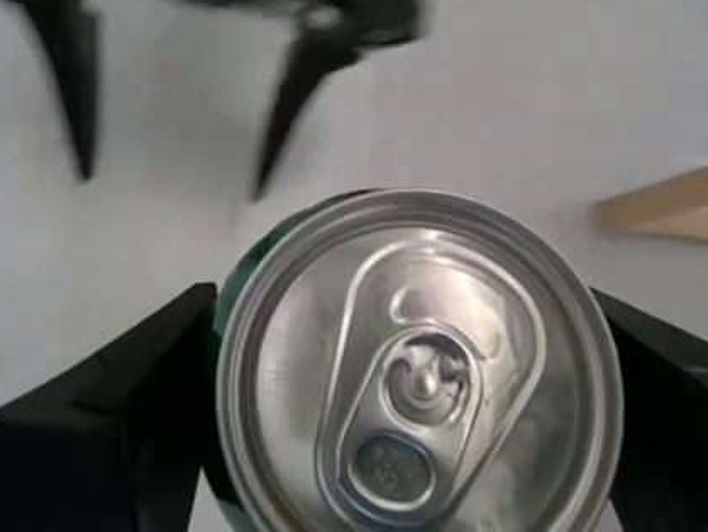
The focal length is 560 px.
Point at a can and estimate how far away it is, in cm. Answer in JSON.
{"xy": [420, 385], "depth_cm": 8.3}
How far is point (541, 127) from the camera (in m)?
0.360
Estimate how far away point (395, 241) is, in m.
0.090
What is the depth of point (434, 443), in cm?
8.1
